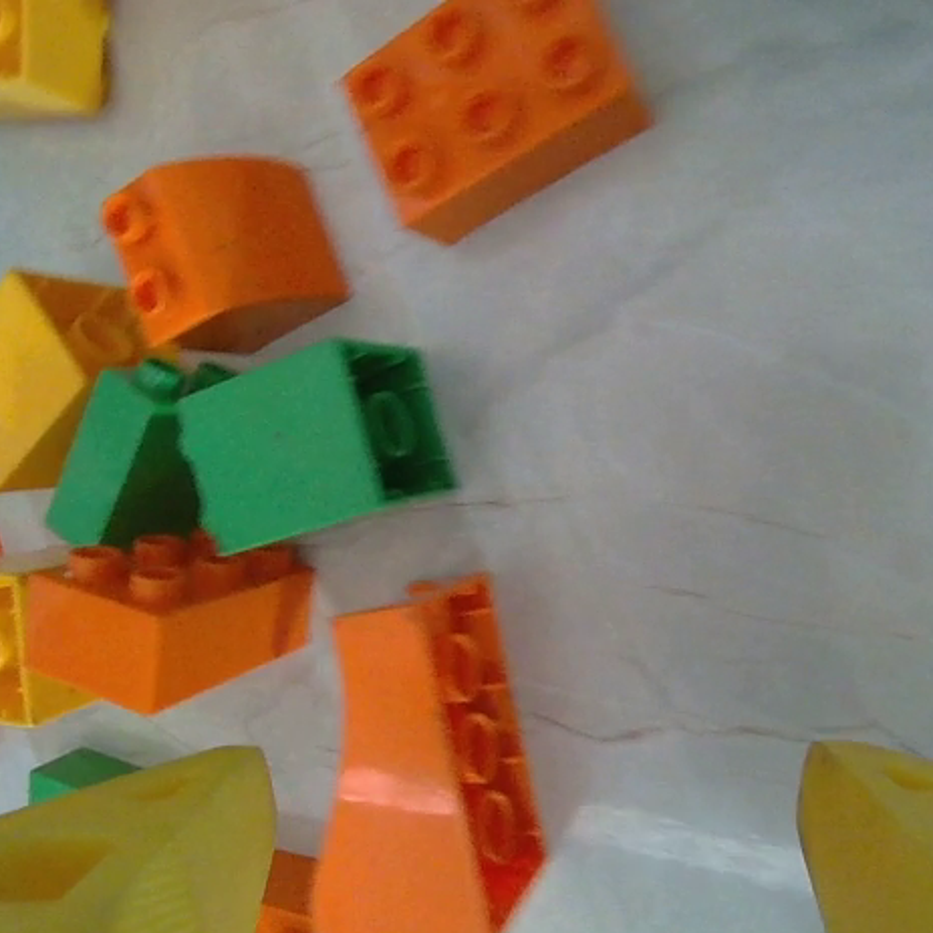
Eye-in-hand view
Input: Is it accurate to tell a viewer of this photo that the yellow brick at (17, 373) sits on the right side of the orange sloped brick at (420, 776)?
[A] no [B] yes
Output: A
Input: Which of the two gets the larger horizontal pixel coordinate, the orange studded block at (490, 101) or the green brick at (299, 444)?
[A] the orange studded block [B] the green brick
Output: A
Input: Scanning the photo from the right edge inward, does the yellow brick at (17, 373) show up later than the orange sloped brick at (420, 776)?
[A] yes [B] no
Output: A
Input: If air were blown at the green brick at (299, 444) from the outside inward toward the photo's middle, which way would the green brick at (299, 444) be pushed, left or right?
[A] left [B] right
Output: B
